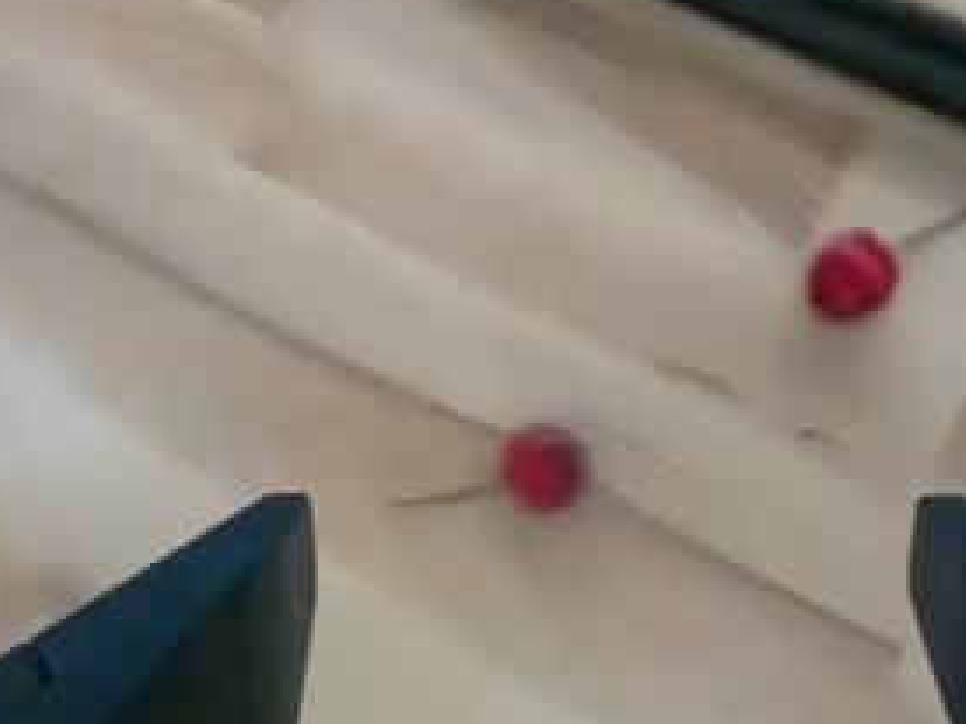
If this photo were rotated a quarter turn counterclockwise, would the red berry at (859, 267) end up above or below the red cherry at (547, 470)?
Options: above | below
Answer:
above
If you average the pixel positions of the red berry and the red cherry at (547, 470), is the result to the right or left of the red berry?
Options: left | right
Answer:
left
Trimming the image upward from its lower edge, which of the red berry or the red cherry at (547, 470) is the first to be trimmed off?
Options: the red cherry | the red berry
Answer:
the red cherry
